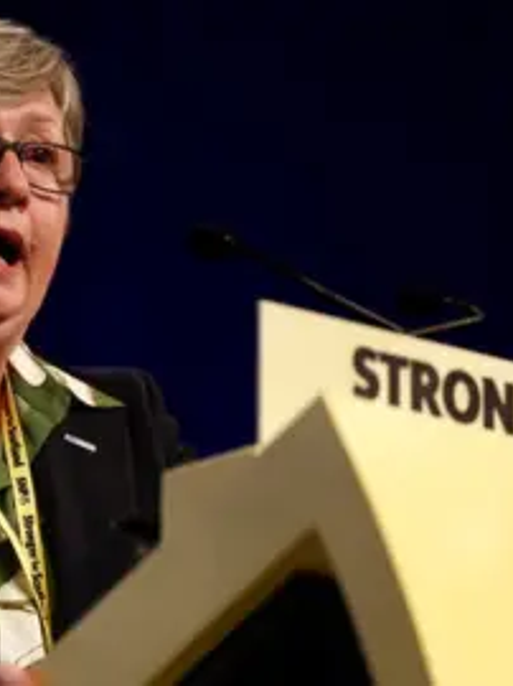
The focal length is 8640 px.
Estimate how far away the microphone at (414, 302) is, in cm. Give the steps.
Edges: (187, 239), (478, 323)
True size parallel to the image plane ≈ 20.8 cm
Apparent size = sqrt((478 - 187)^2 + (323 - 239)^2) = 303 px
Depth = focal length * true size / apparent size = 8640 * 20.8 / 303 = 593.1 cm
